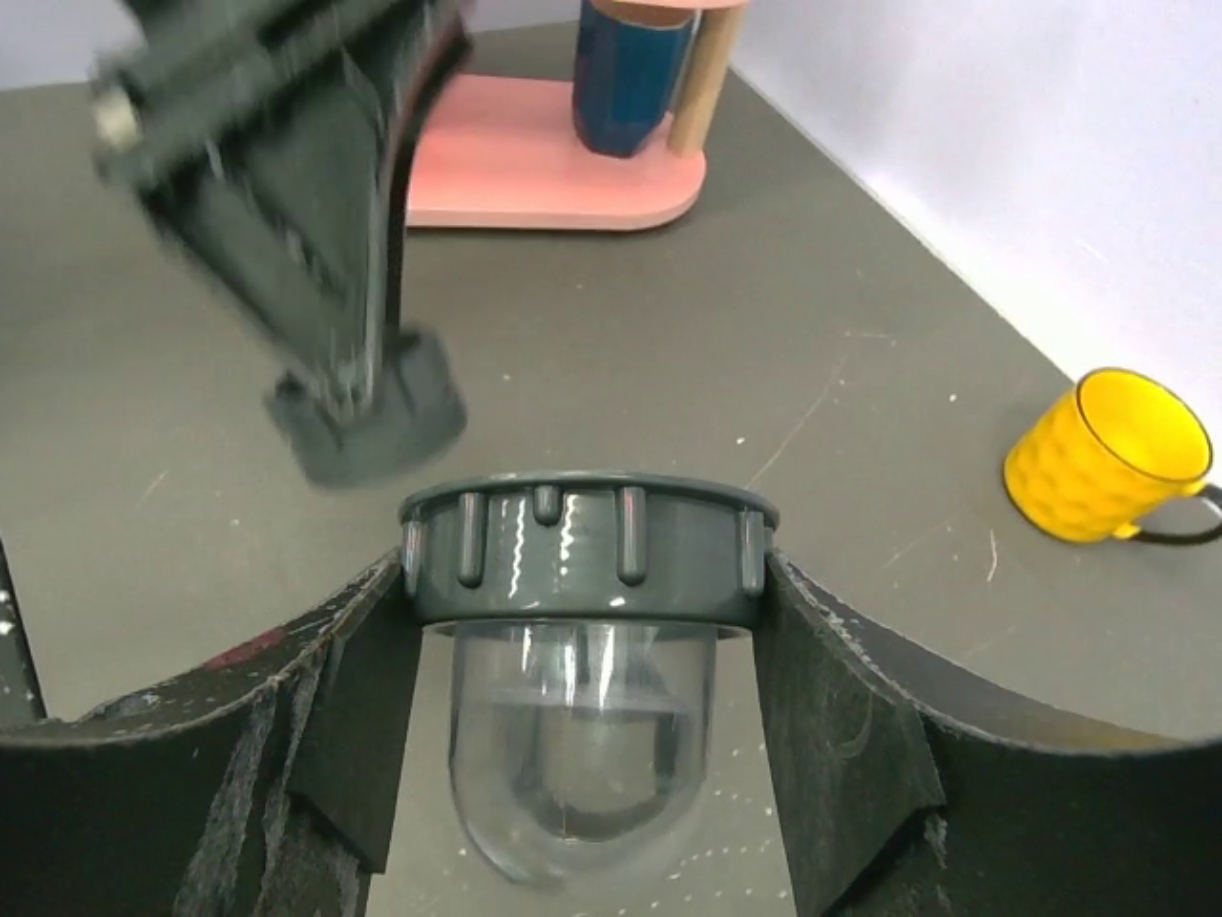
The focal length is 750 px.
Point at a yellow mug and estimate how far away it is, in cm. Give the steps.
Position in the image: (1108, 461)
Edges: (1044, 531), (1178, 398)
Apparent size = sqrt((1178 - 1044)**2 + (531 - 398)**2) = 189 px
Physical size ~ 11.7 cm
Depth = focal length * physical size / apparent size = 750 * 11.7 / 189 = 46.4 cm
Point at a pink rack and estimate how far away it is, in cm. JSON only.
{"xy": [556, 172], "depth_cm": 58.4}
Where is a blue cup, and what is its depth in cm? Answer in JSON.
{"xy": [631, 79], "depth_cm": 54.4}
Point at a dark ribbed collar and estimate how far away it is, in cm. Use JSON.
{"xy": [583, 554], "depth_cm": 10.9}
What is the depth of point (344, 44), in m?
0.17
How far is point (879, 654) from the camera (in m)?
0.09
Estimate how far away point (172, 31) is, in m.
0.17
